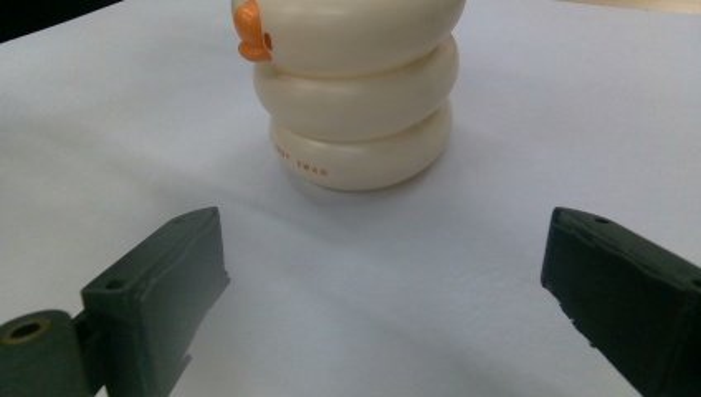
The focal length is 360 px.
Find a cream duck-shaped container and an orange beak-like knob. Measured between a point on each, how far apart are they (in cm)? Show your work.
Cream duck-shaped container: at (356, 60), depth: about 13.4 cm
Orange beak-like knob: at (257, 43), depth: about 13.8 cm
Offset across the image: about 3.9 cm
Depth offset = 13.8 - 13.4 = 0.4 cm
Distance = sqrt(offset across the image^2 + depth offset^2) = sqrt(3.9^2 + 0.4^2) = 3.9 cm
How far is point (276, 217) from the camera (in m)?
0.18
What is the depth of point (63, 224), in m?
0.20
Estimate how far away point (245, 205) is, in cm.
19.3
